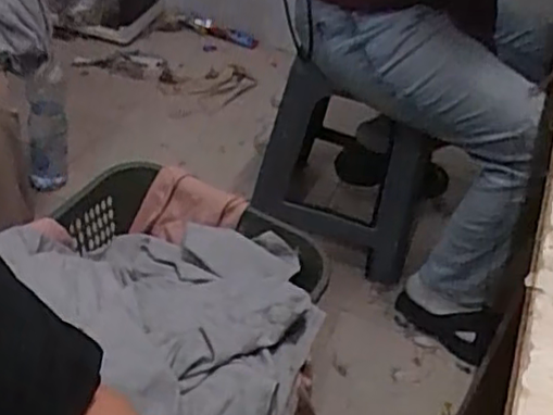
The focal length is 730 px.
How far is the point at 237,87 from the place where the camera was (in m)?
2.038

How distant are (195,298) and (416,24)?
55.7 cm

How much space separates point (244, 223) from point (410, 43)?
0.397 meters

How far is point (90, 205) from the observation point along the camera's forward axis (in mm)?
1273

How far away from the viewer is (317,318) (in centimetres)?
103.9

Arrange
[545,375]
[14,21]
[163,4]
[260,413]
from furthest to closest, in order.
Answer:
[163,4], [14,21], [260,413], [545,375]

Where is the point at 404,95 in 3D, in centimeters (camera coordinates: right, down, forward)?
(21.6, -19.0, 124.1)

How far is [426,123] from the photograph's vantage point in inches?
49.58

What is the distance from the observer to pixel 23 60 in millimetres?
1217

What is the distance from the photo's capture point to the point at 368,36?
1230mm

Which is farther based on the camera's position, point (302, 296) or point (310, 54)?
point (310, 54)

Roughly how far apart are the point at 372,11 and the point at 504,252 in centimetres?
47.2

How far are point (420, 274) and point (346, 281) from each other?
0.179 m

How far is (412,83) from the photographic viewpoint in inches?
48.27

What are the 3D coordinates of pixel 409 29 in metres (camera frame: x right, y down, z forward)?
(0.213, -0.286, 1.183)

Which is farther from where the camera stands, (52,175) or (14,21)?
(52,175)

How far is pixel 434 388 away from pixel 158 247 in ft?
1.923

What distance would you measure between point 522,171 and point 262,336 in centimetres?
53.3

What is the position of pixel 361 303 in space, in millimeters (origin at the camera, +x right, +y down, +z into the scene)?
(178, 203, 1544)

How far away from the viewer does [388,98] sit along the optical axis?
1.263m

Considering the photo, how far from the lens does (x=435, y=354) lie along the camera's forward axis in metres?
1.410

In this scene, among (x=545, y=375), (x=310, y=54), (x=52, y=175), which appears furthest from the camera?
(x=52, y=175)

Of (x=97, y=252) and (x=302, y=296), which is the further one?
(x=97, y=252)
